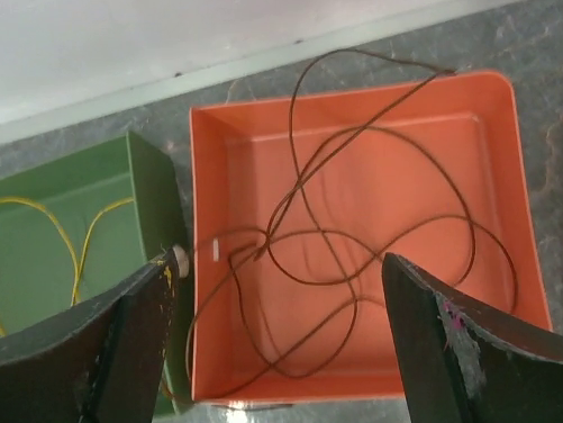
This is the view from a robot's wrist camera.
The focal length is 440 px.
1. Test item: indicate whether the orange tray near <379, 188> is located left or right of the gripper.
right
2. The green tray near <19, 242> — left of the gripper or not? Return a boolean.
true
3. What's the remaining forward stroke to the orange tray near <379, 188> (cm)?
13.1 centimeters
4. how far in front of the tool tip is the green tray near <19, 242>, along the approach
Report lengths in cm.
13.2 centimeters
